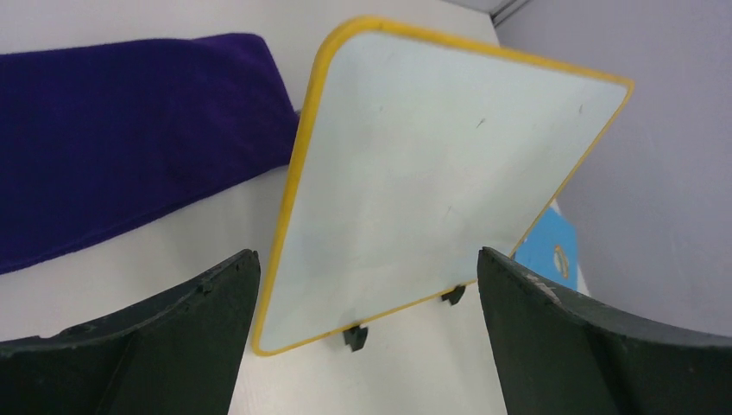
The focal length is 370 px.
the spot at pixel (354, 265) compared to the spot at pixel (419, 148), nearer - The spot at pixel (419, 148).
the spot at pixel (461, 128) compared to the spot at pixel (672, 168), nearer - The spot at pixel (461, 128).
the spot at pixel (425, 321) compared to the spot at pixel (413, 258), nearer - The spot at pixel (413, 258).
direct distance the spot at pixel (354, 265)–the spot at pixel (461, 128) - 13.2cm.
